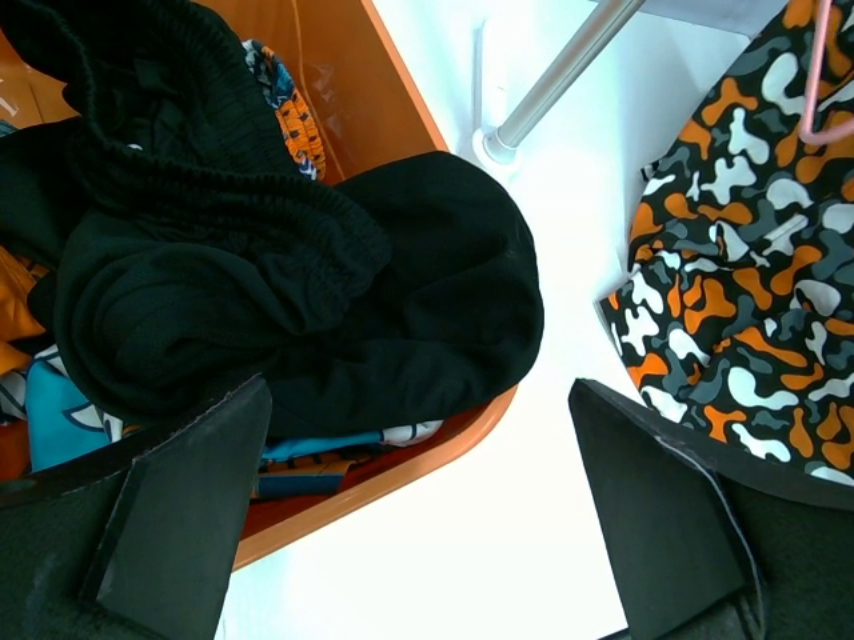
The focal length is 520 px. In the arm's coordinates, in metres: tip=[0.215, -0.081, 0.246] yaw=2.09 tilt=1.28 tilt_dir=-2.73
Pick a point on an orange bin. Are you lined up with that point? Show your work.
Orange bin: pixel (400, 454)
Going straight down, the gripper lands at: (355, 442)
Error right in the image ≈ 0.021 m
Error up in the image ≈ -0.003 m
Image right, in the arm's axes = (cos(yaw), sin(yaw)) = (cos(2.09), sin(2.09)) = (-0.496, 0.868)
Image up, in the arm's axes = (-sin(yaw), cos(yaw)) = (-0.868, -0.496)
Move = error right · image right + error up · image up = 0.021 · (-0.496, 0.868) + (-0.003) · (-0.868, -0.496) = (-0.008, 0.020) m
Target = tip + move = (0.215, -0.081) + (-0.008, 0.020) = (0.207, -0.061) m
Length of the move = √((-0.008)² + 0.020²) = 0.022 m
Lined up (within 0.02 m)? 0.022 ≥ 0.02, so no
